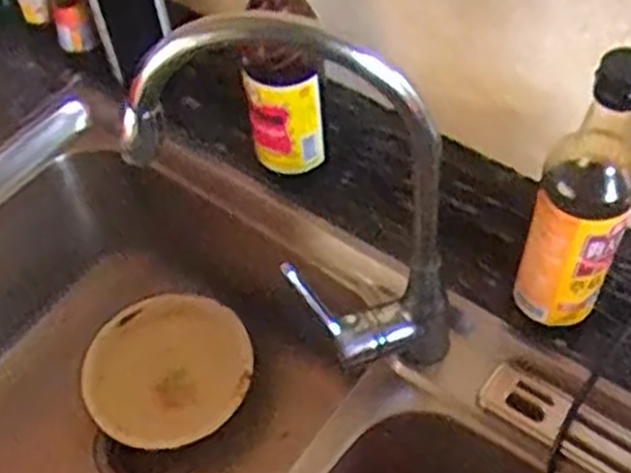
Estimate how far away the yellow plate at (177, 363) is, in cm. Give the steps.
Edge pixels: (80, 372), (254, 372)
True size ≈ 17.6 cm
Size in the image = 254 - 80 = 174 px
Focal length ≈ 810 px
Depth = focal length * true size / size in the image = 810 * 17.6 / 174 = 81.9 cm
